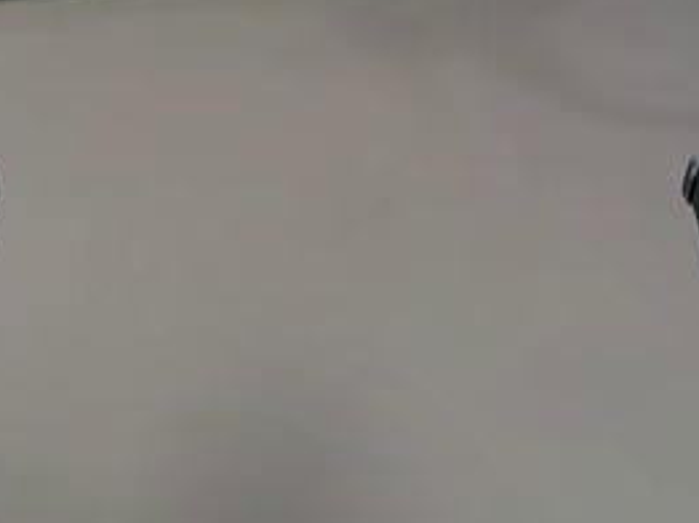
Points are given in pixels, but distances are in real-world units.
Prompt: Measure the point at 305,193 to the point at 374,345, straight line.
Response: Just about 4.5cm.

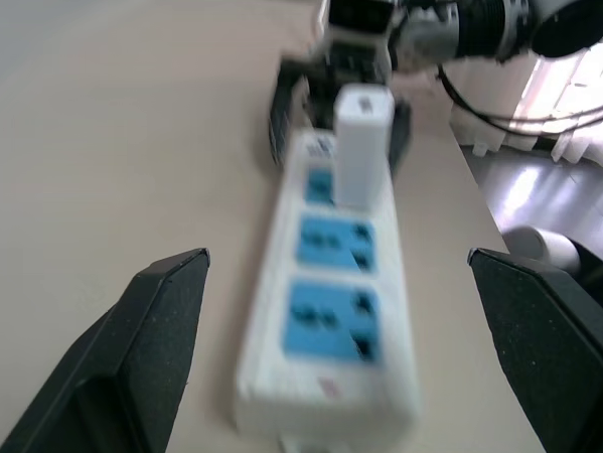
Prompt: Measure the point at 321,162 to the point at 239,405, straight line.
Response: Just about 12.8cm.

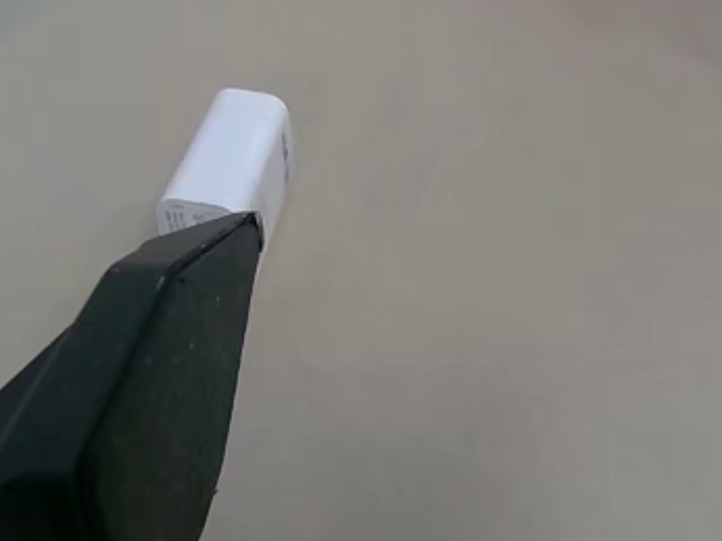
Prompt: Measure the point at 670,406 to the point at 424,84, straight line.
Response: Just about 14.7cm.

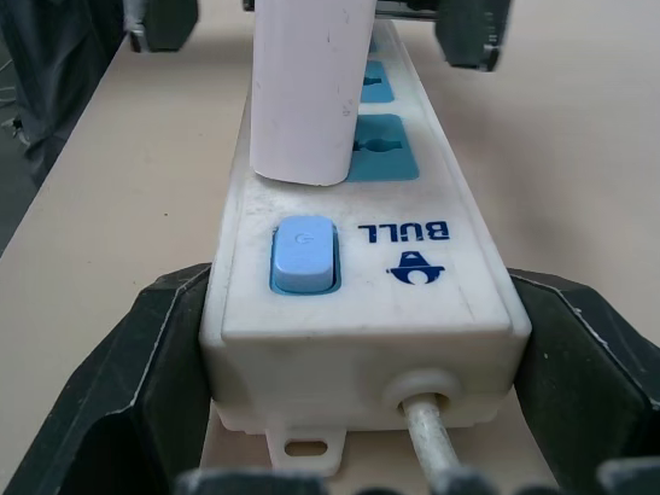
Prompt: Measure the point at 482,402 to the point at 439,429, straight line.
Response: Just about 1.2cm.

